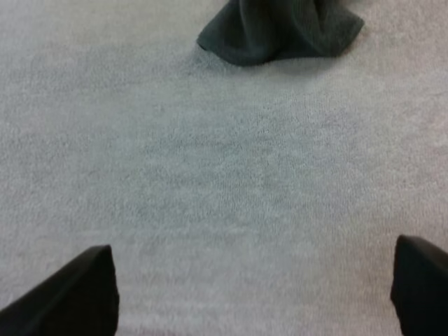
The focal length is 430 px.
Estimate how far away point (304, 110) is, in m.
0.41
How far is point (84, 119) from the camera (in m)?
0.46
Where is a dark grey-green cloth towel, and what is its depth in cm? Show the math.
Pixel: (253, 31)
Edges: (201, 32), (358, 32)
Apparent size = 358 − 201 = 157 px
Physical size ≈ 15.5 cm
Distance = focal length × physical size / apparent size = 430 × 15.5 / 157 = 42.5 cm
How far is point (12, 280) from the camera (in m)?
0.42
